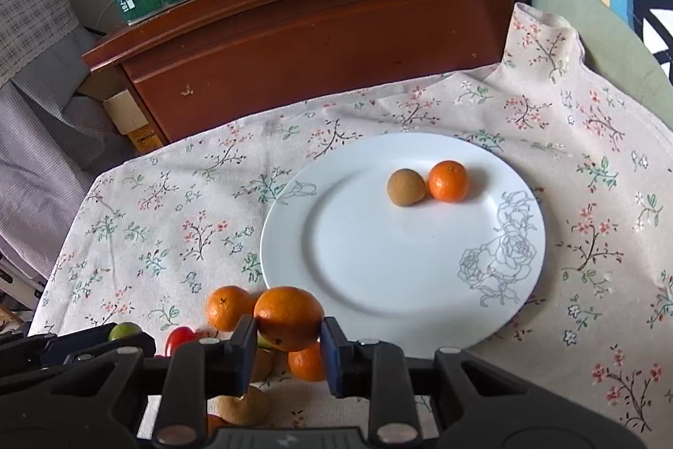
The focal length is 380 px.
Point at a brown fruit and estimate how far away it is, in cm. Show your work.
Pixel: (405, 186)
Edges: (396, 170), (415, 204)
Size in pixels = √((415 − 396)² + (204 − 170)²) = 39 px
Physical size ≈ 2.9 cm
Depth = focal length × physical size ÷ size in pixels = 380 × 2.9 ÷ 39 = 28.3 cm
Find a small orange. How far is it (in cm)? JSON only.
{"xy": [447, 179], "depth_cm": 24.9}
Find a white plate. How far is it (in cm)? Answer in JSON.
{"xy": [392, 261], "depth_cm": 24.8}
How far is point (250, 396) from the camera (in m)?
0.204
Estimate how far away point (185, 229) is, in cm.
35.4
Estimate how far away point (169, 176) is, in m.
0.418
